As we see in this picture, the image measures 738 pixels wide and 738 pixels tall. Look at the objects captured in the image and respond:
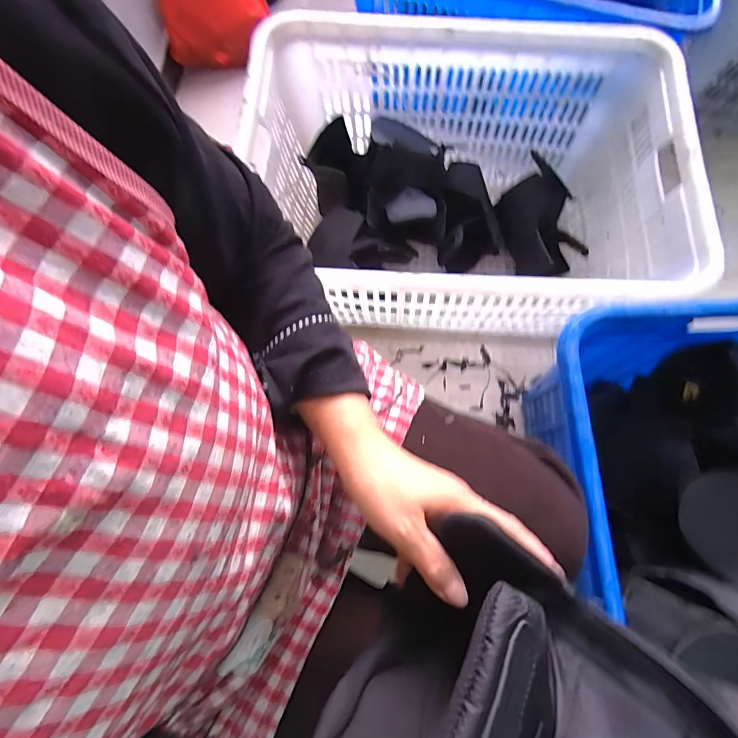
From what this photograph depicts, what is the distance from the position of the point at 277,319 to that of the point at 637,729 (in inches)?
13.74

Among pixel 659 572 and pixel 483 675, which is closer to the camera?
pixel 483 675

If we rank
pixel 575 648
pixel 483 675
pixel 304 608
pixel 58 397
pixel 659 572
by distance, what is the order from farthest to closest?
pixel 659 572 > pixel 304 608 > pixel 575 648 > pixel 483 675 > pixel 58 397

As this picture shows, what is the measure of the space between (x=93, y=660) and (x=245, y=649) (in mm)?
199

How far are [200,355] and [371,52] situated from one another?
77.0 centimetres

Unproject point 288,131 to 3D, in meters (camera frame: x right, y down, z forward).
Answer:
(-0.158, -0.482, 0.787)

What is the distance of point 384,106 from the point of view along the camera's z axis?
840mm

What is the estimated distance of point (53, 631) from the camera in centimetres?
17.5

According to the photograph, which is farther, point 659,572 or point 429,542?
point 659,572

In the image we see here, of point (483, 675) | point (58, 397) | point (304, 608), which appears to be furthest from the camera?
point (304, 608)

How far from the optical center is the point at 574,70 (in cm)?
70.5

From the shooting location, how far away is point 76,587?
177mm

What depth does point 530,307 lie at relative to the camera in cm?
65.9

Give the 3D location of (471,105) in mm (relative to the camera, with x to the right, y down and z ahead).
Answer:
(224, -573, 814)

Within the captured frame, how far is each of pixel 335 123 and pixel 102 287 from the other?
849 mm

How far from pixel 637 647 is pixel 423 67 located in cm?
90.5

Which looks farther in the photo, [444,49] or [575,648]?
[444,49]

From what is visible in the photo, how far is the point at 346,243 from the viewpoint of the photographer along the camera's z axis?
2.856 feet

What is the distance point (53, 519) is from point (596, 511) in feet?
1.69

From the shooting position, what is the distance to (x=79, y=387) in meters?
0.15

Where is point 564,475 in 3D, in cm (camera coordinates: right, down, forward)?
(21.9, 11.6, 44.2)

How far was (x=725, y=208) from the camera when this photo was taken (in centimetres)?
93.9

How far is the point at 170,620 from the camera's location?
0.22 m
